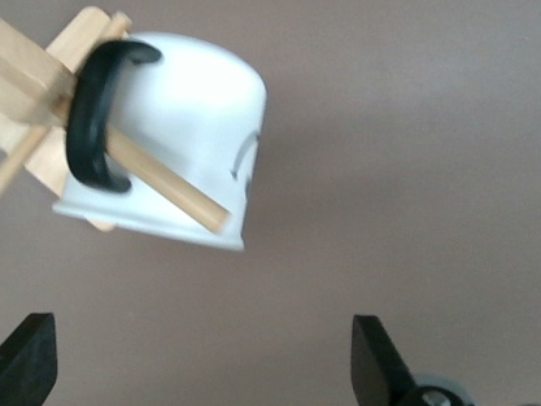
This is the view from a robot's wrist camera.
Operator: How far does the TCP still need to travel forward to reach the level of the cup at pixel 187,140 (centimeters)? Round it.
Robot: 6 cm.
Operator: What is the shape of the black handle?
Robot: The black handle is curved like the letter C.
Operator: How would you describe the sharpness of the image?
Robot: The image is somewhat soft and grainy, with little fine detail.
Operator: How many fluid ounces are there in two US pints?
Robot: There are 32 US fluid ounces in two US pints.
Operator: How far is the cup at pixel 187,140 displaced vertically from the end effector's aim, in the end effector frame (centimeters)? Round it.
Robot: 6 cm up.
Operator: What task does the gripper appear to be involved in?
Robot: The task appears to involve hanging a mug on a wooden rack or removing it from one.
